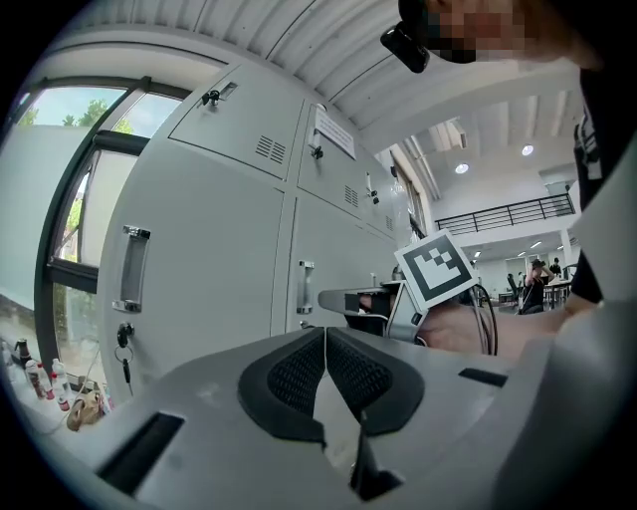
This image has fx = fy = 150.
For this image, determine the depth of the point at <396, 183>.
878 mm from the camera.
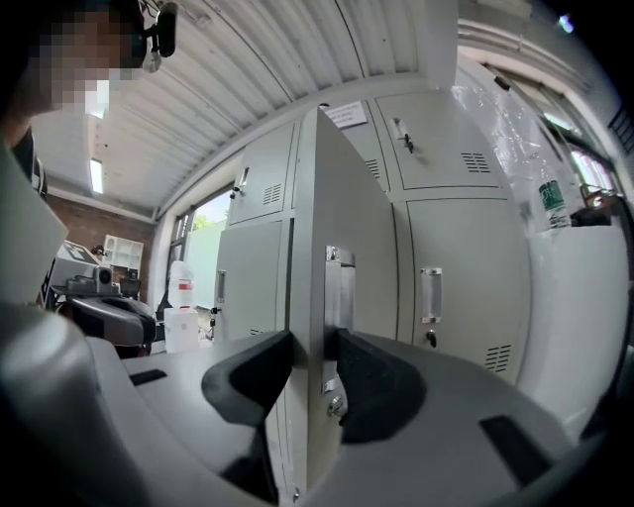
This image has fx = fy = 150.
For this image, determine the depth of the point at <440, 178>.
257 mm from the camera.
